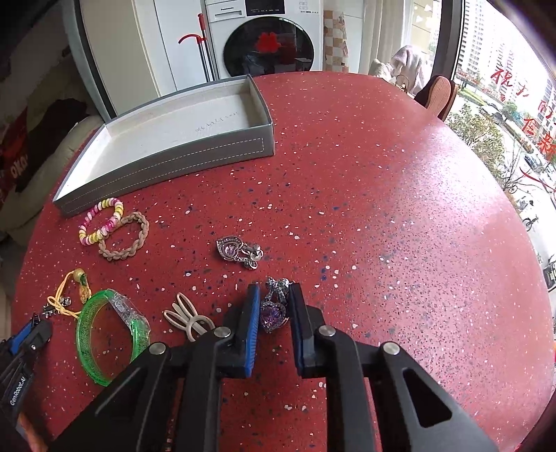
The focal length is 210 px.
From the lens, point (340, 245) is about 14.5cm away.
From the lens, point (156, 229) is about 16.4cm away.
Measured from the camera, point (183, 121) sits behind point (271, 260) by 12.2cm.
The straight-line distance between point (183, 121) and point (271, 260) is 26.0cm.
As the crow flies, point (116, 271) to point (156, 229) is 5.2cm.
Going straight from point (405, 120) to point (340, 245) covers 26.4cm.
